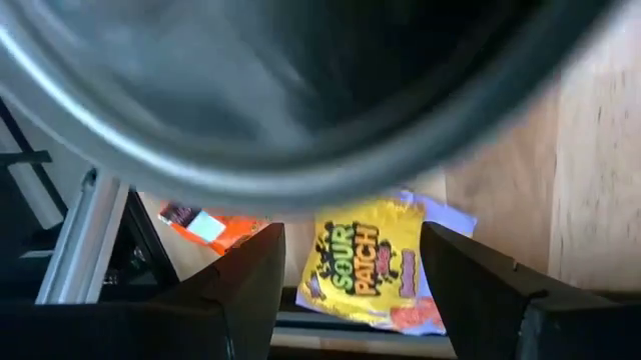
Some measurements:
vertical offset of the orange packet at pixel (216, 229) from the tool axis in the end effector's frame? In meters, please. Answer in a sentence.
The gripper's vertical error to the orange packet at pixel (216, 229), expressed in its own frame, is 0.032 metres down.
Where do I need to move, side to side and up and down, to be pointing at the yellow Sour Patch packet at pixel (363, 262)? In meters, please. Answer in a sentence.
The offset is 0.007 metres to the right and 0.036 metres down.
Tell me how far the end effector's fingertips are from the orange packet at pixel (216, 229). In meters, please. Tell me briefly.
Close to 0.098 metres.
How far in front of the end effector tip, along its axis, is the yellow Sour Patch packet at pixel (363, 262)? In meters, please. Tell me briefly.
Around 0.036 metres to go.
